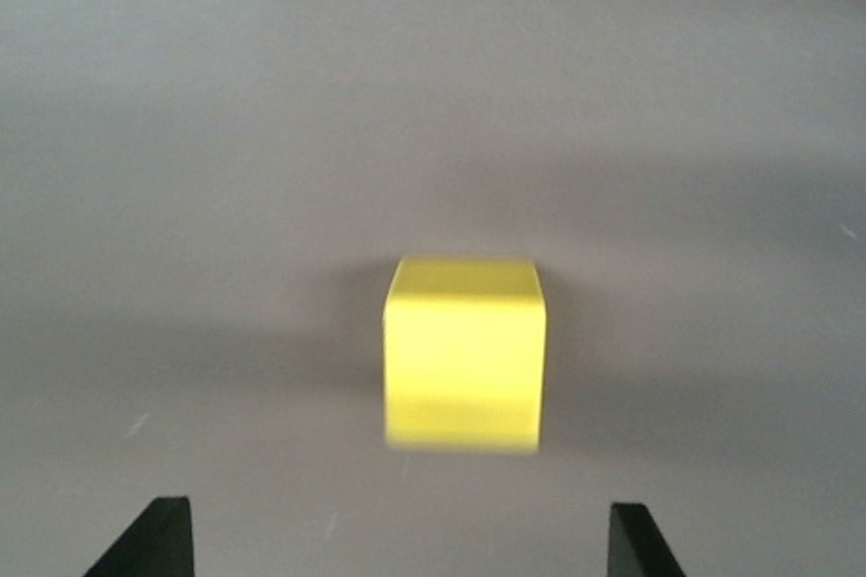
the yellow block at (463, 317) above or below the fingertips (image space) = above
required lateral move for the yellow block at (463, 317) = right
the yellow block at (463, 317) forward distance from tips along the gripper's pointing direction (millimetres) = 61
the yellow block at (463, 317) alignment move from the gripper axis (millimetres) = 14 to the right; 35 up
